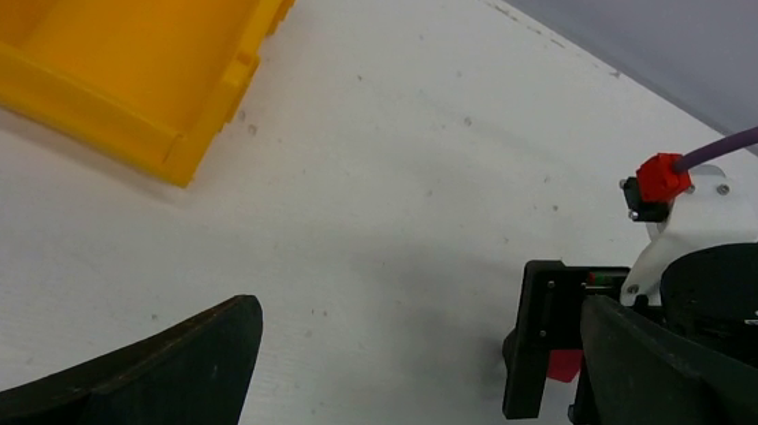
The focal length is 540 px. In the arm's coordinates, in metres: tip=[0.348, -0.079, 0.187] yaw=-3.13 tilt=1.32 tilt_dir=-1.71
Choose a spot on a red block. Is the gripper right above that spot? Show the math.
Red block: pixel (561, 365)
Where the gripper would land: (257, 412)
Error right in the picture ≈ 0.157 m
Error up in the picture ≈ 0.029 m
Picture right, in the arm's axes = (cos(yaw), sin(yaw)) = (cos(-3.13), sin(-3.13)) = (-1.000, -0.012)
Picture up, in the arm's axes = (-sin(yaw), cos(yaw)) = (0.012, -1.000)
Move = error right · picture right + error up · picture up = 0.157 · (-1.000, -0.012) + 0.029 · (0.012, -1.000) = (-0.157, -0.031) m
Goal = tip + move = (0.348, -0.079) + (-0.157, -0.031) = (0.191, -0.110) m
Distance to move = √((-0.157)² + (-0.031)²) = 0.160 m
Lined up (within 0.02 m)? 0.160 ≥ 0.02, so no
